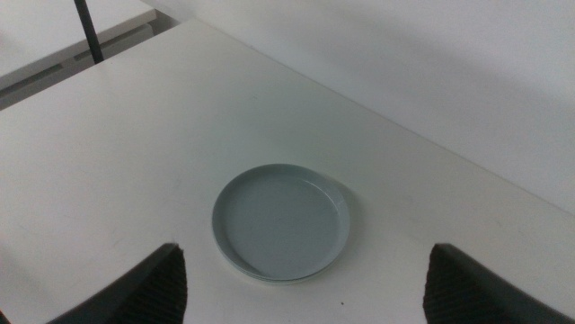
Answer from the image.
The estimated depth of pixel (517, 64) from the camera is 0.522 meters.
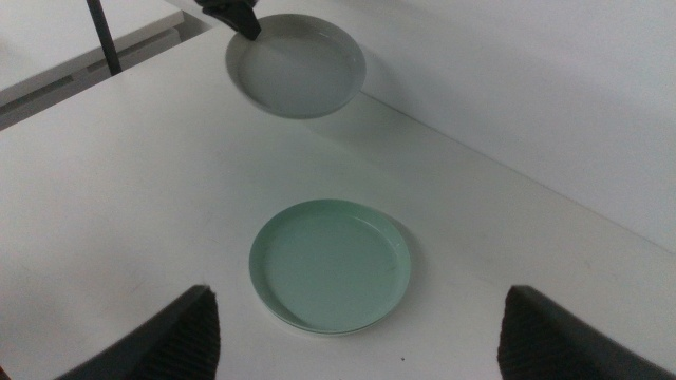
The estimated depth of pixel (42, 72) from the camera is 0.799 meters.
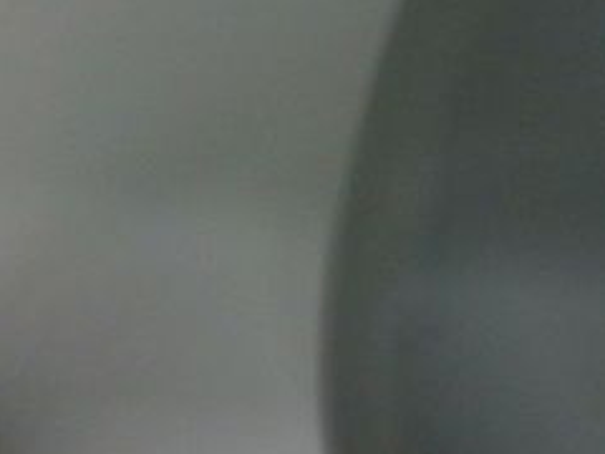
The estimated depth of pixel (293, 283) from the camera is 0.136 meters.
